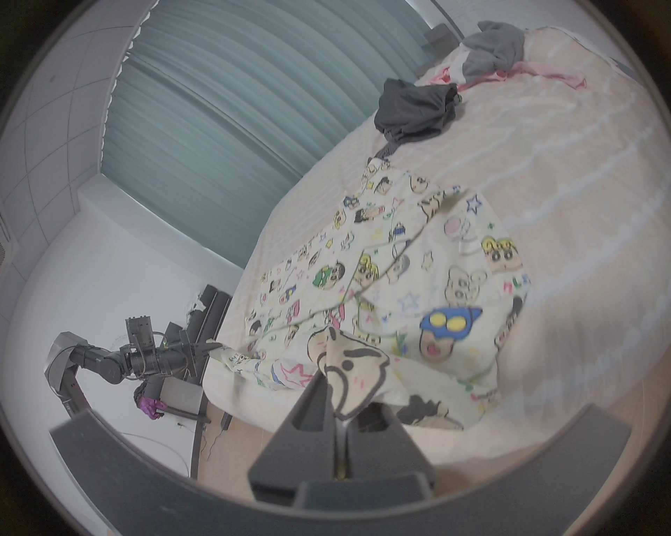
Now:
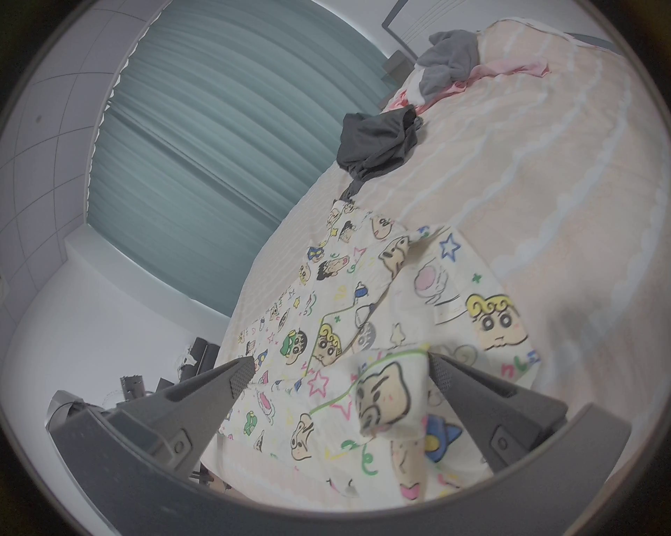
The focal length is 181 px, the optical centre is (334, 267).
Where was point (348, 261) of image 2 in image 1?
[384, 210]
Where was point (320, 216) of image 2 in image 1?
[351, 171]
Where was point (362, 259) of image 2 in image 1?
[400, 207]
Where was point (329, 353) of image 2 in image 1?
[367, 277]
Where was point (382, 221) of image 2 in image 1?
[419, 179]
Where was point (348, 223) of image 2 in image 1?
[385, 179]
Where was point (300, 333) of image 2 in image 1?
[337, 264]
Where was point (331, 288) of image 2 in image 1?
[368, 229]
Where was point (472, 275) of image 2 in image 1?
[488, 224]
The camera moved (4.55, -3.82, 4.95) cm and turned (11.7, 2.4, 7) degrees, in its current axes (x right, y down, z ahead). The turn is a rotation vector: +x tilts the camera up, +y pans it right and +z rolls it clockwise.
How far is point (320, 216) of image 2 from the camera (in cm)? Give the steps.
Same point in image 1: (351, 171)
Lens distortion: too large to triangulate
Estimated depth ≈ 57.2 cm
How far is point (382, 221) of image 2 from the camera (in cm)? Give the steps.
Same point in image 1: (419, 179)
Lens distortion: too large to triangulate
Estimated depth ≈ 24.3 cm
